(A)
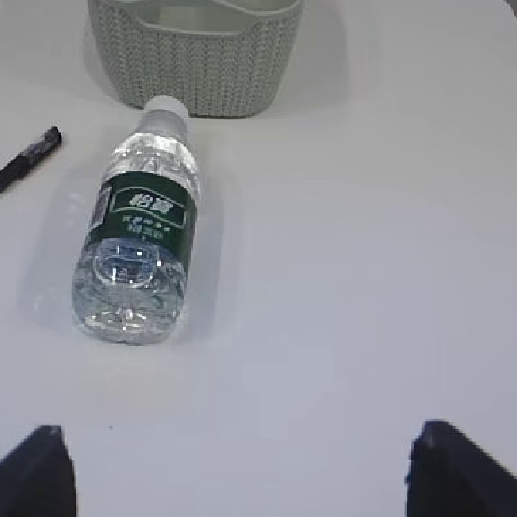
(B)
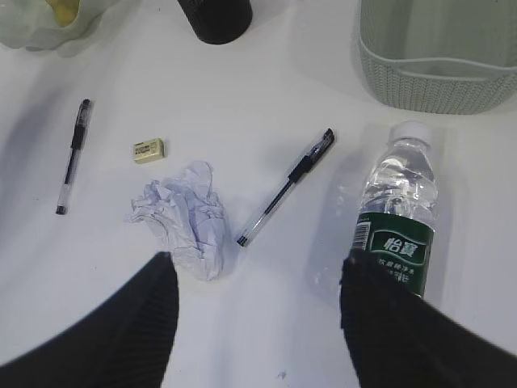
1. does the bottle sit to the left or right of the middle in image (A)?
Left
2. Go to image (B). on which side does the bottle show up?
Right
